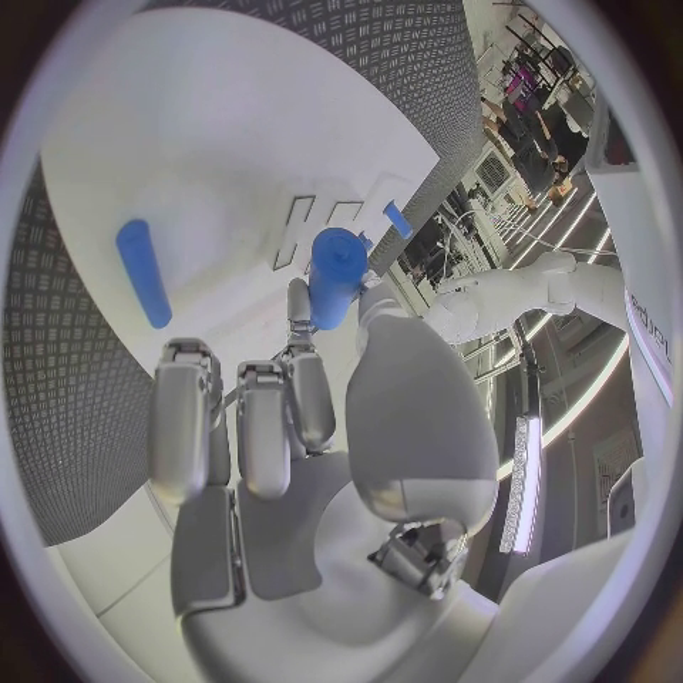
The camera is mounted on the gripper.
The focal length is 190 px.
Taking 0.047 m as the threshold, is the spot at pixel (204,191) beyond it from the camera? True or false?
True
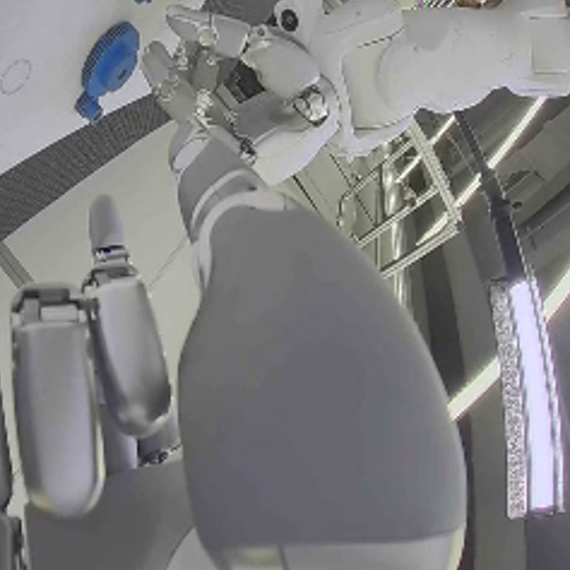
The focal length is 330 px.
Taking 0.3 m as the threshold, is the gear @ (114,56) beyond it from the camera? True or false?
False
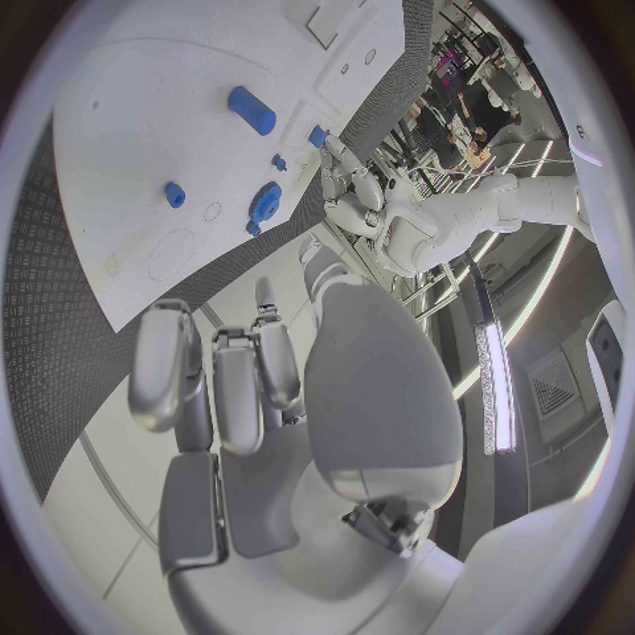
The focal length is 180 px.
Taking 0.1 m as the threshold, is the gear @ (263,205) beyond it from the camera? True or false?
True
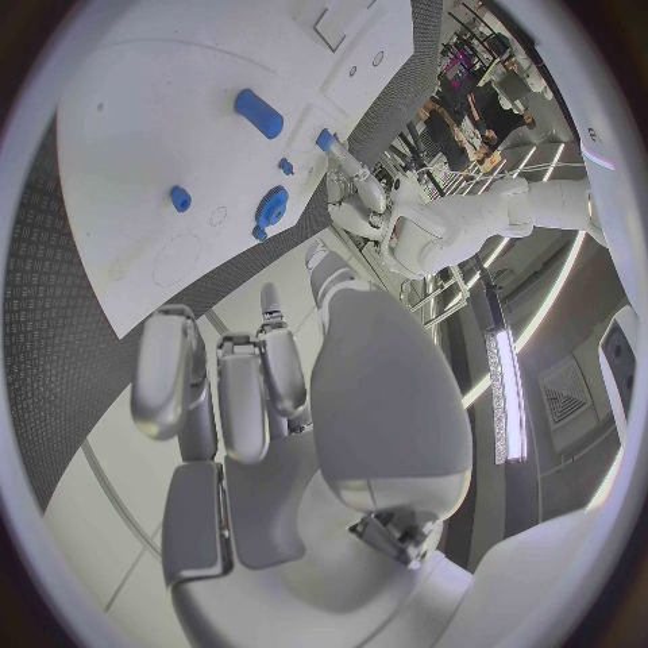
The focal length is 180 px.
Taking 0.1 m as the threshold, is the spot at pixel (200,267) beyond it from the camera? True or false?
True
